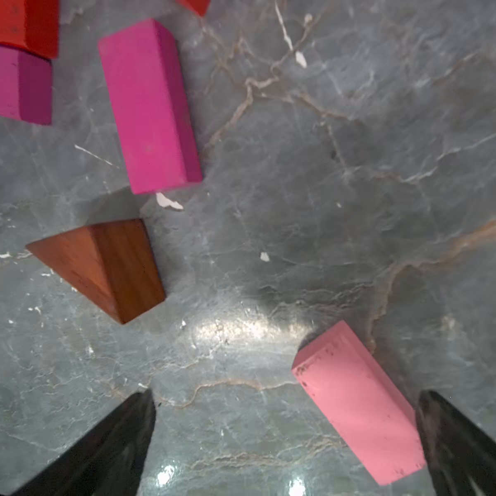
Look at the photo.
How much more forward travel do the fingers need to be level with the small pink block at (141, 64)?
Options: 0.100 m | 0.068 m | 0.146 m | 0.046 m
0.068 m
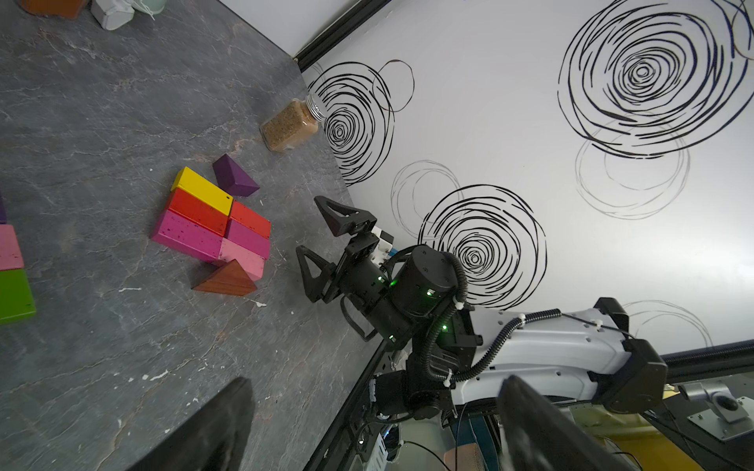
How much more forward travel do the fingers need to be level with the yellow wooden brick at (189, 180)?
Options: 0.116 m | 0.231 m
0.231 m
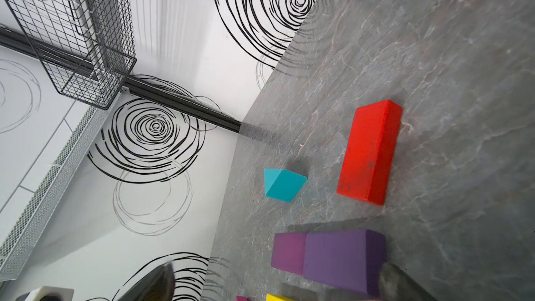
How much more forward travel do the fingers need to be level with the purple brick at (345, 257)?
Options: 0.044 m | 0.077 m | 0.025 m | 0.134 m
0.025 m
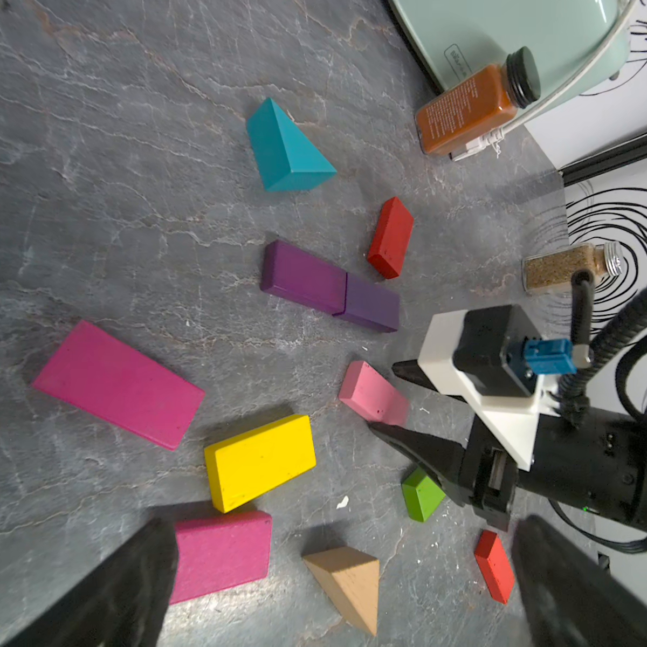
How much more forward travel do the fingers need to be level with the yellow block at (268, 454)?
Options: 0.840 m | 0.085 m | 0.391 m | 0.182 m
0.085 m
